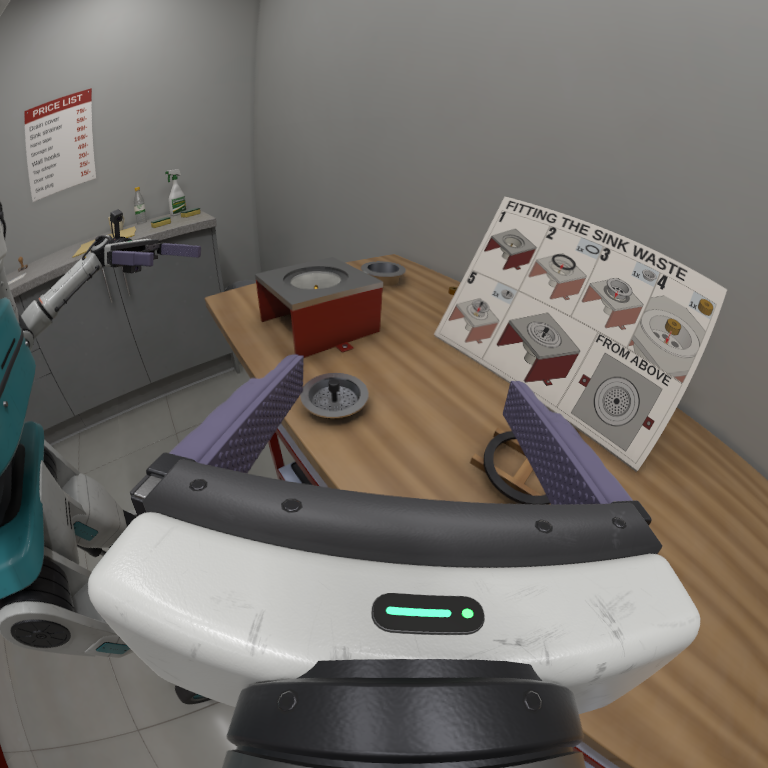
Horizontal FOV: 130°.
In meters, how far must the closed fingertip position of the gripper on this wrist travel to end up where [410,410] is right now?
0.257

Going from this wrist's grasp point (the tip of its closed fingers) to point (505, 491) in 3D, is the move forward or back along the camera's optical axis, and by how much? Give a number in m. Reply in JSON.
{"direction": "forward", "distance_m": 0.133}

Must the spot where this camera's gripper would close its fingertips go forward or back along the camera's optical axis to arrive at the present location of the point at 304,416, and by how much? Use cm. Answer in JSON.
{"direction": "forward", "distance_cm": 23.1}

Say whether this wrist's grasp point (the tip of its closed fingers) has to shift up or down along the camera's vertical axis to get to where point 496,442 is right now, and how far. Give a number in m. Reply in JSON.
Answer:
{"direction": "down", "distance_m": 0.071}

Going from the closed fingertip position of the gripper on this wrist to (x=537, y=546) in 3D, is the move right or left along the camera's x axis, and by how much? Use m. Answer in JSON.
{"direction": "right", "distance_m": 0.020}

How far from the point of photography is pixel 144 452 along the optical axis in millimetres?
1343

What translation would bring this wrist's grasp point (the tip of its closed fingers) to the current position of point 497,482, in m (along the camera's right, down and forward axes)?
(0.112, 0.108, 0.142)

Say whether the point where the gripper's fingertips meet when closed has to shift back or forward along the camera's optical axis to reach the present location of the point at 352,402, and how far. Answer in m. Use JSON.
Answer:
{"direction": "forward", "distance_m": 0.255}

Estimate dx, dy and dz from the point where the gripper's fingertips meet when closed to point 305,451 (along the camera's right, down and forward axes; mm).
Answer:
(-111, 82, 199)

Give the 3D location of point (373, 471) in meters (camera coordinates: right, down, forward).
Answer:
(-0.012, 0.099, 0.377)

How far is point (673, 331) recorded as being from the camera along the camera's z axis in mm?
353

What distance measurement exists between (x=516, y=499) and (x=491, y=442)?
0.277 feet

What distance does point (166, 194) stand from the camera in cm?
149.1

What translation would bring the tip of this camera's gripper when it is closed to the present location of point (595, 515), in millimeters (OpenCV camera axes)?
(42, 33, -136)

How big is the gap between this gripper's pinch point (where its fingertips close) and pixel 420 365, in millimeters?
343

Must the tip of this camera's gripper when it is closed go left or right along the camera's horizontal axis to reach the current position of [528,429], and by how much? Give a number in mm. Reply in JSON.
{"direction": "right", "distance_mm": 61}

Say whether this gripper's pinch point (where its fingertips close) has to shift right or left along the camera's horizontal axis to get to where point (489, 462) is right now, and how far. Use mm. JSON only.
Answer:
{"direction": "right", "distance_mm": 108}

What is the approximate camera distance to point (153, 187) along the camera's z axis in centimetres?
141.3

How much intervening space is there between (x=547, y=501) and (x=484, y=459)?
3.52 inches
